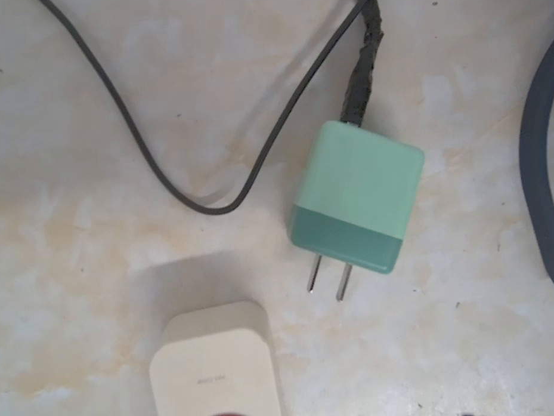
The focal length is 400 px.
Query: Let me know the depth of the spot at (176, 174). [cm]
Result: about 16.2 centimeters
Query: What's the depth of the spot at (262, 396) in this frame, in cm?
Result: about 14.8 centimeters
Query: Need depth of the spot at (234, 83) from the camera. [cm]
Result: about 16.0 centimeters
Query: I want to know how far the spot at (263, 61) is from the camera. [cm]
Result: about 16.0 centimeters
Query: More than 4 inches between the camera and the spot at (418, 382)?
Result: yes
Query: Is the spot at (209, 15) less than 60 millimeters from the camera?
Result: no
